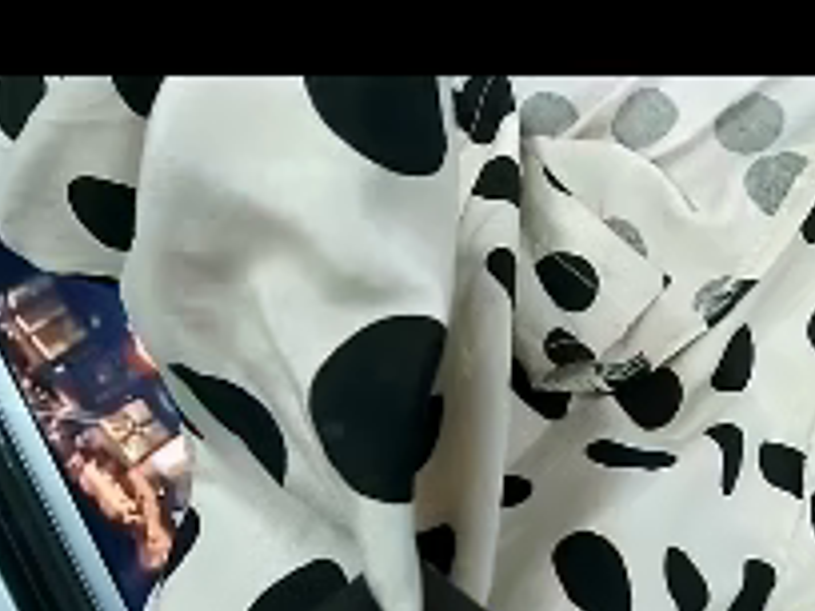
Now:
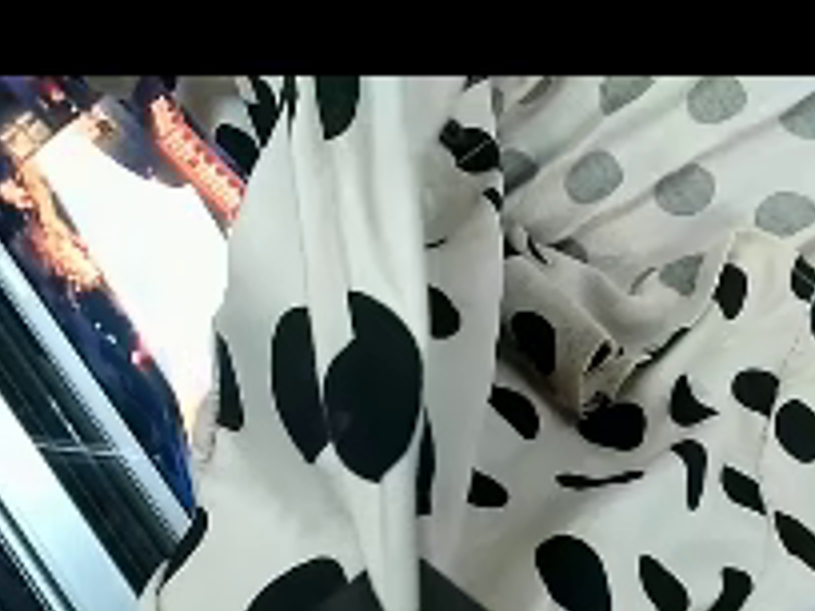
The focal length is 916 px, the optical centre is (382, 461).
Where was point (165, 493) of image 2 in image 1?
[54, 478]
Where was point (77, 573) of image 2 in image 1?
out of view
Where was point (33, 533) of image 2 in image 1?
out of view
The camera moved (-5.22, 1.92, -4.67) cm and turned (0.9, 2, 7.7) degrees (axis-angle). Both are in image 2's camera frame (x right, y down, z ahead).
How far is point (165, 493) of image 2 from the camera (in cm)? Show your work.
In image 1: (54, 478)
Lens distortion: small
With the camera's turn undone = (54, 478) rotated by (-0.9, -2, -7.7) degrees = (24, 539)
Disparity in x = 24 - 165 = -141 px
Pixels from centre = 24 - 382 = -358 px
Depth = (focal length × move right - pixels from centre × move ahead) / disparity = (916 × (-5.22) - (-358) × (-4.67)) / (-141) = (-4781.52 - 1671.86) / (-141) = -6453.38 / (-141) = 45.8 cm
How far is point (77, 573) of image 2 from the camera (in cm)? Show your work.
In image 1: out of view, so can't triangulate
Estimated depth ≈ 45.8 cm
